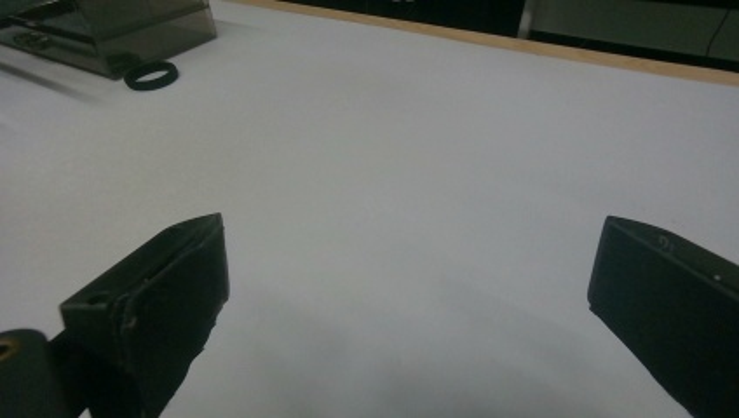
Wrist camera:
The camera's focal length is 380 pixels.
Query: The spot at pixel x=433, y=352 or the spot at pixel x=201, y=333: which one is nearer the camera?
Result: the spot at pixel x=201, y=333
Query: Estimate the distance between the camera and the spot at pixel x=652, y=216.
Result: 21.7 cm
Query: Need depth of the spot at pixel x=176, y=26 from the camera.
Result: 39.0 cm
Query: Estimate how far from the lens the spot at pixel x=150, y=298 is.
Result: 6.1 cm
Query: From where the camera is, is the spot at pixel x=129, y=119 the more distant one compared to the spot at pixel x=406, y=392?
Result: yes
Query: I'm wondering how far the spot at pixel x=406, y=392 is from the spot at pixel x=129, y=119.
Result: 29.8 cm
